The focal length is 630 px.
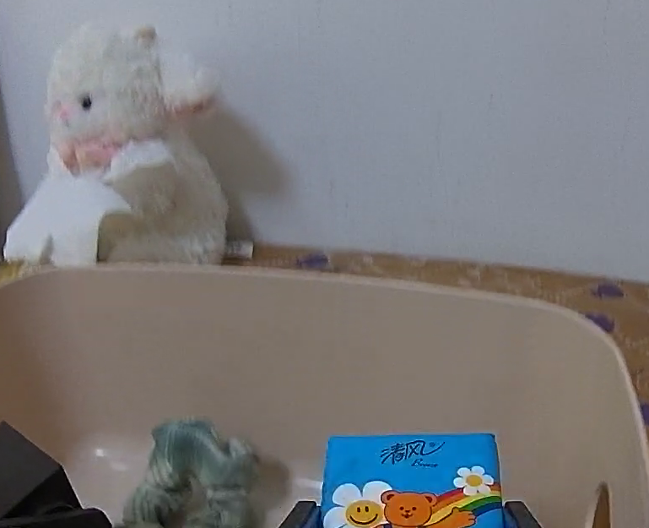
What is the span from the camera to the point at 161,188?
451 millimetres

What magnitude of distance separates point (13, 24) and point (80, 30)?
181 mm

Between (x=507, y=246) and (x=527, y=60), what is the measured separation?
6.30 inches

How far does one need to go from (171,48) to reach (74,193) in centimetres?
13.7

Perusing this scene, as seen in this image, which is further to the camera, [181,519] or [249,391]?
[249,391]

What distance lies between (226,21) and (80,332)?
309mm

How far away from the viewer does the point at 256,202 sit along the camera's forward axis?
0.576m

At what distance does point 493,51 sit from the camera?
0.452 metres

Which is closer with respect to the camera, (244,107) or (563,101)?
(563,101)

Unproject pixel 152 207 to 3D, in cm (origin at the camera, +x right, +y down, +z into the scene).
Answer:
(-12.4, -4.3, 44.2)

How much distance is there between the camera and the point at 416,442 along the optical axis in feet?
0.468

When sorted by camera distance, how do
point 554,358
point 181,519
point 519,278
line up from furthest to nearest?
point 519,278 → point 181,519 → point 554,358

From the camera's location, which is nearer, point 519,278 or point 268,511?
point 268,511

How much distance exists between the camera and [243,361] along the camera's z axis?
0.960ft

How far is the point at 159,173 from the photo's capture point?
44.6 centimetres

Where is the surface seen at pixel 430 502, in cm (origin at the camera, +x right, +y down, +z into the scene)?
(2.2, 5.1, 12.6)

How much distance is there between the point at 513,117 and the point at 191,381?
31.8 centimetres

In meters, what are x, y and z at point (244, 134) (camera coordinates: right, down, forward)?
(-0.072, -0.115, 0.549)

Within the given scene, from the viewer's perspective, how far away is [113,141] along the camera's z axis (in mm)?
462

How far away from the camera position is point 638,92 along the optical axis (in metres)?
0.426

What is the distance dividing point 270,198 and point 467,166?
179 mm

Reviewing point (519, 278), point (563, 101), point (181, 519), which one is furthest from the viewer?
point (519, 278)

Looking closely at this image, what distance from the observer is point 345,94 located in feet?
1.657
